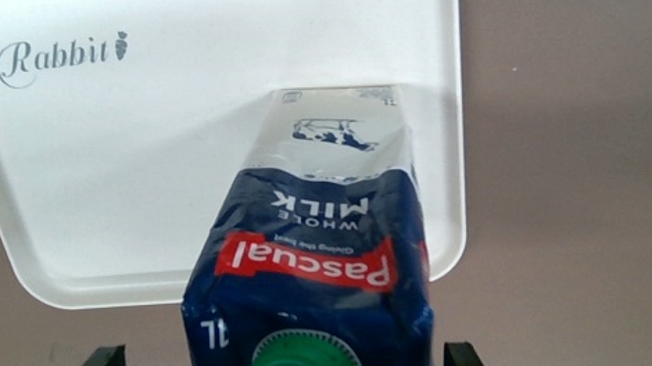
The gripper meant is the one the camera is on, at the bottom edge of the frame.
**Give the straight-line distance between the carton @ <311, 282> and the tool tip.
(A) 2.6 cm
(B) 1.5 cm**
(A)

